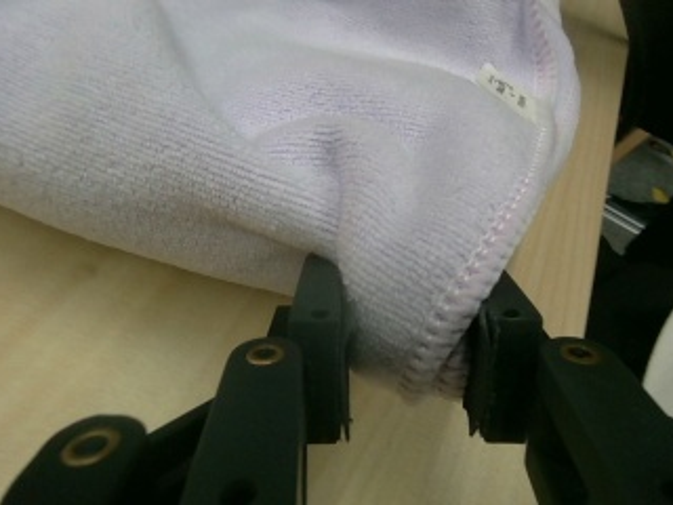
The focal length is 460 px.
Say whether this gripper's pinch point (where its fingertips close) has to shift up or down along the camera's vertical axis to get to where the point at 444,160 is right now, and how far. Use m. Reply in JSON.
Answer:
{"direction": "up", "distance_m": 0.027}

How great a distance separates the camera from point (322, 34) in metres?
0.17

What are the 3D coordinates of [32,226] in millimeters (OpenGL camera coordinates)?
(-89, 8, -137)

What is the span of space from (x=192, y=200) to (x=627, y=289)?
9.27 inches

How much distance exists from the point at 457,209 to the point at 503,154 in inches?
0.77

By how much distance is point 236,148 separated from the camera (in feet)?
0.31

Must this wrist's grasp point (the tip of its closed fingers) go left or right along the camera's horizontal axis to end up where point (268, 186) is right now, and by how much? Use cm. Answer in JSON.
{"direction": "left", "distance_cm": 2.8}

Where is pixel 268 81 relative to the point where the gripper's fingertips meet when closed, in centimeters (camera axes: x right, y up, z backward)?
(-3.2, 5.3, -0.8)

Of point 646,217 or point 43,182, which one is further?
point 646,217

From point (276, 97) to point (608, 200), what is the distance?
1416 mm

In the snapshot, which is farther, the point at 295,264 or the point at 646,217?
the point at 646,217

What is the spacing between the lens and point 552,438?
0.227 ft

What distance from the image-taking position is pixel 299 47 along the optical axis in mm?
149

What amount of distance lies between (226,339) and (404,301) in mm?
69

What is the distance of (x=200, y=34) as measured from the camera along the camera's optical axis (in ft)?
0.46

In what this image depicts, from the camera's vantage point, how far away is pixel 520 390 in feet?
0.25

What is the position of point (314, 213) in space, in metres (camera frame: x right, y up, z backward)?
(-0.004, 0.008, -0.093)

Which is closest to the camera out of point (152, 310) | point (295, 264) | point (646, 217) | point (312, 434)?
point (312, 434)

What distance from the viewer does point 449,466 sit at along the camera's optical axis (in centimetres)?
13.1

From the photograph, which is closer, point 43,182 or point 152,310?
point 43,182

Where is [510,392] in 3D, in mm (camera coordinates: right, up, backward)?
(30, -24, -77)

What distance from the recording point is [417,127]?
10.8cm

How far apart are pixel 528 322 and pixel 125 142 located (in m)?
0.09

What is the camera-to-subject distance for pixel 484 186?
0.295 feet

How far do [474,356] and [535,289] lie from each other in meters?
0.10

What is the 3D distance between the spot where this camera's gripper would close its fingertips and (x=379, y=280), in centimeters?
2.7

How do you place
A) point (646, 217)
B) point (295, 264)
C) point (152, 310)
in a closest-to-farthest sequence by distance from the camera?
point (295, 264) < point (152, 310) < point (646, 217)
